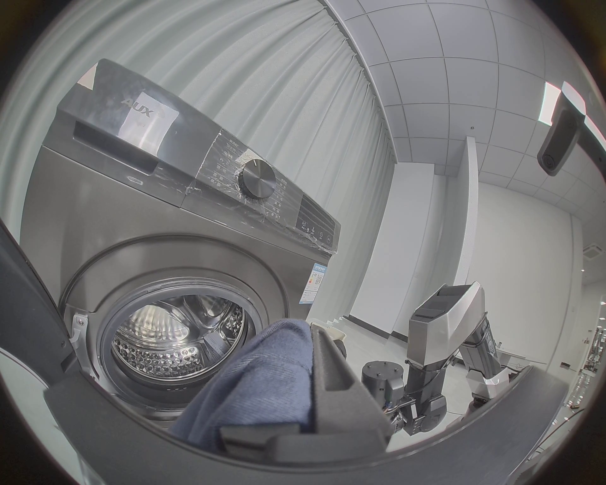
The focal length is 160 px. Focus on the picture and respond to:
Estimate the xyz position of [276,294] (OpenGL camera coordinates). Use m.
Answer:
(-0.055, -0.112, -0.339)

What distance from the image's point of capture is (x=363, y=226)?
75.31 inches

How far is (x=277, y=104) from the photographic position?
2.472ft

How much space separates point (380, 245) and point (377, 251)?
0.366 feet

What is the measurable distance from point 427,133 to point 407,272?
2.15 metres

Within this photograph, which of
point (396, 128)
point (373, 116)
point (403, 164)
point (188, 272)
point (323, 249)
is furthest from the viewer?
point (403, 164)

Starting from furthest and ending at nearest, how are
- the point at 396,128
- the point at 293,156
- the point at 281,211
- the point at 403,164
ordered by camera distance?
1. the point at 403,164
2. the point at 396,128
3. the point at 293,156
4. the point at 281,211

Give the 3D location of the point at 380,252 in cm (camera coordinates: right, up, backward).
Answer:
(118.7, -15.8, -235.2)

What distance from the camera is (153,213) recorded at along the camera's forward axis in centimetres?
14.8

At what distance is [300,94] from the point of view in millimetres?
839

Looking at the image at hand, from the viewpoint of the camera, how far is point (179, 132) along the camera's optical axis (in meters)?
0.14

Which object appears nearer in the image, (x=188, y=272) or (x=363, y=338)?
(x=188, y=272)

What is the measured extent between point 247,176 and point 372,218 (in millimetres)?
2175

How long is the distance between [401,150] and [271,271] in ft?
10.78

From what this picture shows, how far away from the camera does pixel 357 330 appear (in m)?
2.06

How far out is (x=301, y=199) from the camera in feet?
1.06

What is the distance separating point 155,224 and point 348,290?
2.14 metres

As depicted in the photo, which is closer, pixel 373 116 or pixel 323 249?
pixel 323 249

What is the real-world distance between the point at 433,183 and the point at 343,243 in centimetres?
227.2

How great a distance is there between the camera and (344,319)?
7.590 feet

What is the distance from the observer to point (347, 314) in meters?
2.27

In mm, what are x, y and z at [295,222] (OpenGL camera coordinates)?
(-14, 39, -312)

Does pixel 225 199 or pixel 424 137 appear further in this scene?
pixel 424 137
